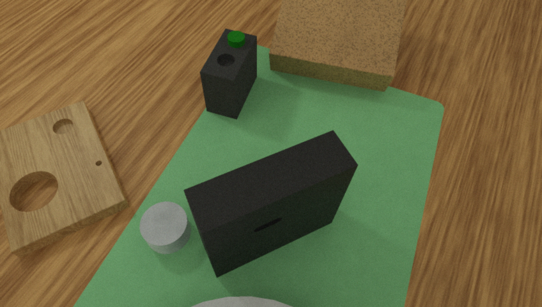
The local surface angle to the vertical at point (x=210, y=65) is 90 degrees.
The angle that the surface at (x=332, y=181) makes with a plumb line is 0 degrees.
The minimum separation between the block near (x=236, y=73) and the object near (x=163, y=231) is 11 centimeters.
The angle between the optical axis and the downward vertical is 33 degrees.
